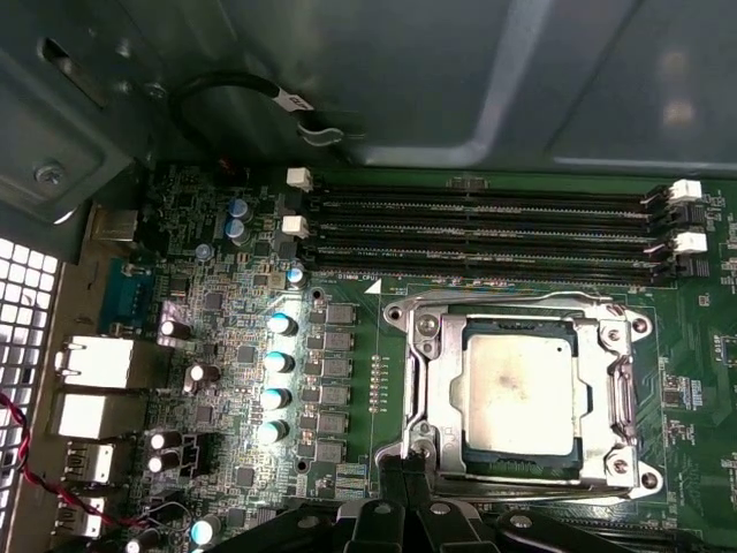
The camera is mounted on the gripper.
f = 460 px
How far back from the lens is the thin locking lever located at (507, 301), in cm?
17.8 cm
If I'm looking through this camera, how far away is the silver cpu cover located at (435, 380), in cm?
17.0 cm
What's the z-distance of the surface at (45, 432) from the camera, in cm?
15.2 cm
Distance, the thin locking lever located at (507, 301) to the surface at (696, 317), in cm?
7.3 cm
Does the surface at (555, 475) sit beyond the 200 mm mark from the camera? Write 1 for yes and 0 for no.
0
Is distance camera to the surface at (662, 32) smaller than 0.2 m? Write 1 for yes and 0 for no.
1
